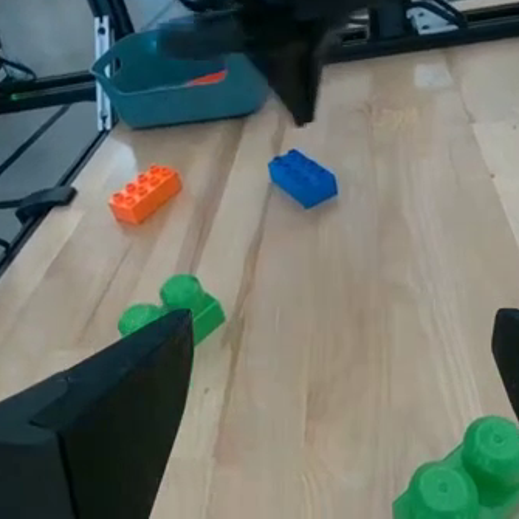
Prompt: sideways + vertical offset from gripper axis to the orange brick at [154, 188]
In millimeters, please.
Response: Go 137mm left and 54mm down.

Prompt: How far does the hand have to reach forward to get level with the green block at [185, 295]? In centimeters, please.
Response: The green block at [185, 295] is 18.2cm ahead.

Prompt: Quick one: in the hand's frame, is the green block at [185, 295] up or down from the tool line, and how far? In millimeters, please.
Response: It's 82mm down.

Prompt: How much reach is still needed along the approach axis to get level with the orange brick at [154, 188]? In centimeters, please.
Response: Around 33.8cm to go.

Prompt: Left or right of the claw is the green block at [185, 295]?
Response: It's left for the green block at [185, 295].

